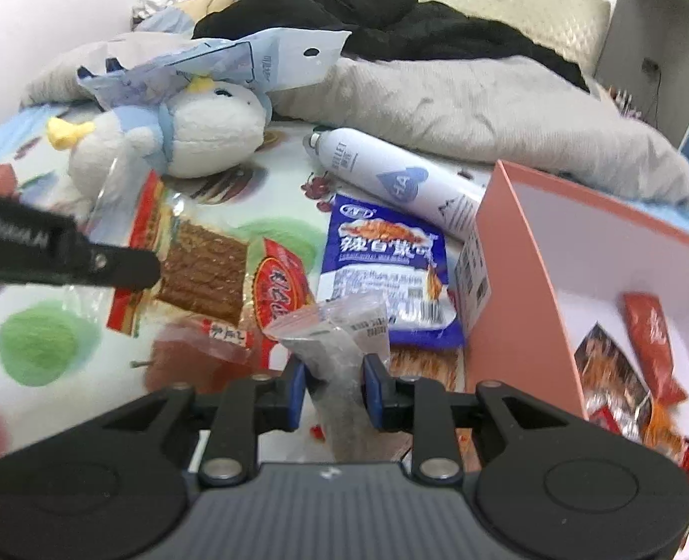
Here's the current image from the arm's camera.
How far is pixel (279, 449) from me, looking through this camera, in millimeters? 210 mm
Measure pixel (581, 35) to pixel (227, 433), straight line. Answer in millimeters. 2142 mm
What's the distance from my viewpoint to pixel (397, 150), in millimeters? 382 mm
